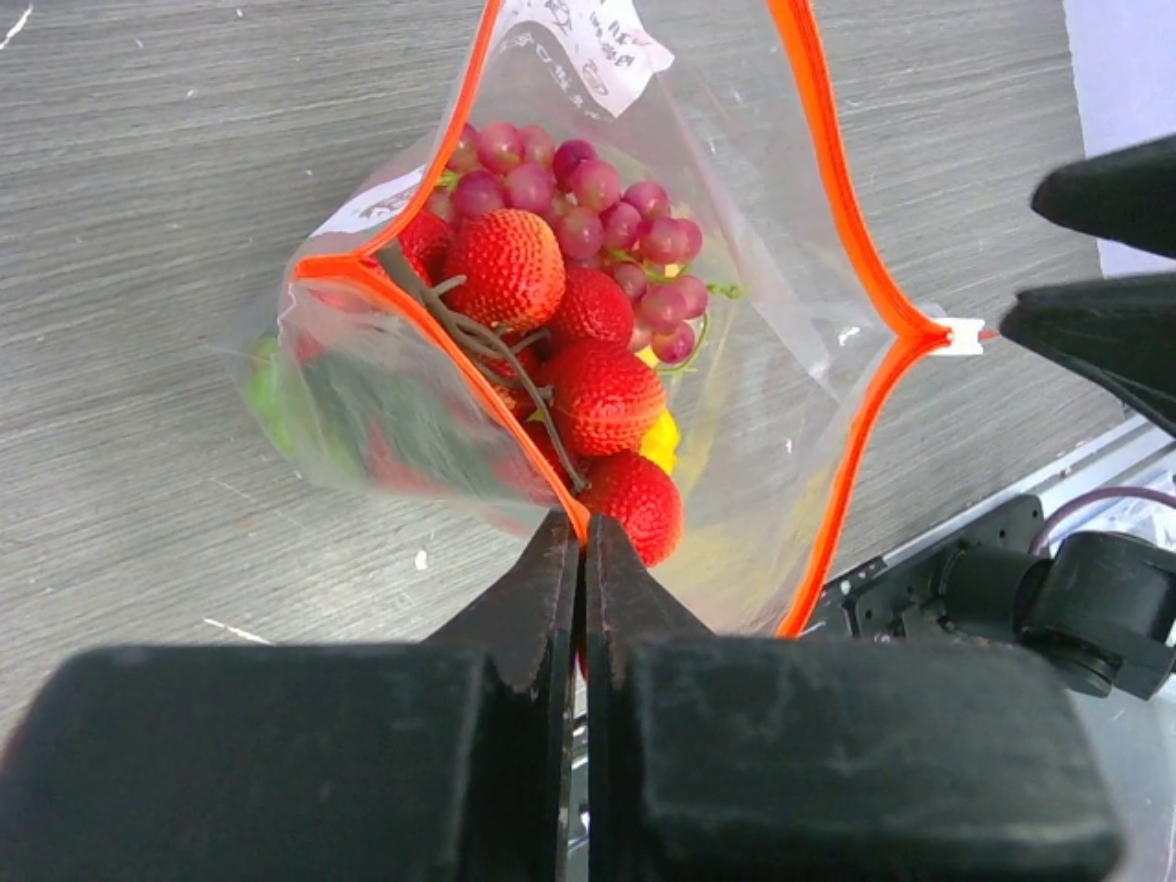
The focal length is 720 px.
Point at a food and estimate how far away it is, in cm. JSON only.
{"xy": [631, 491], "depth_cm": 22.0}
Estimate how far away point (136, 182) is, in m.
0.297
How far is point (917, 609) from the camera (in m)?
0.495
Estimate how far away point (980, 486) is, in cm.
53.4
